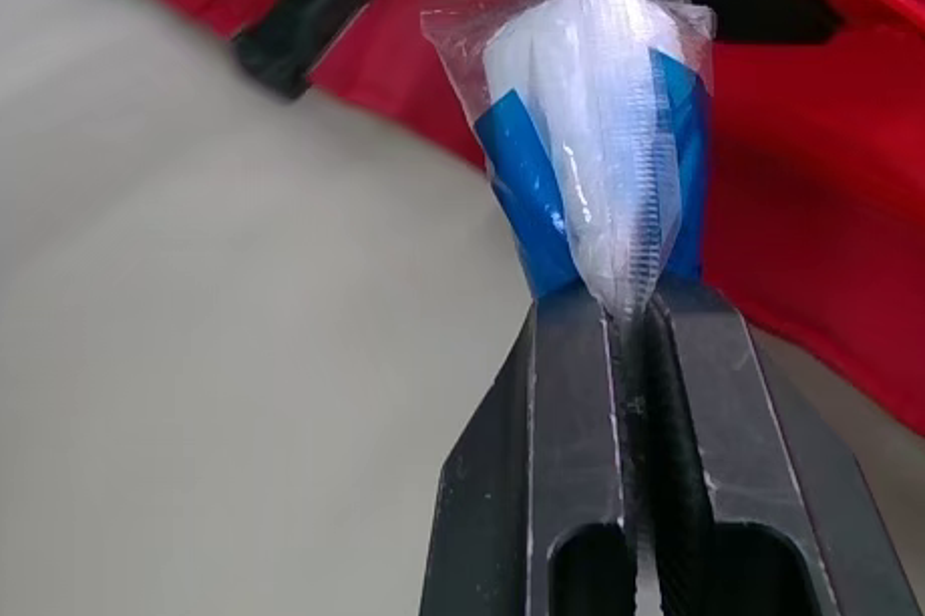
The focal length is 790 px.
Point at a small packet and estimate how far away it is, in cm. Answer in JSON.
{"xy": [596, 117], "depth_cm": 9.7}
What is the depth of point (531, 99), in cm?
10.4
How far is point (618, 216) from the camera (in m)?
0.09
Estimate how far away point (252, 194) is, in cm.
20.9
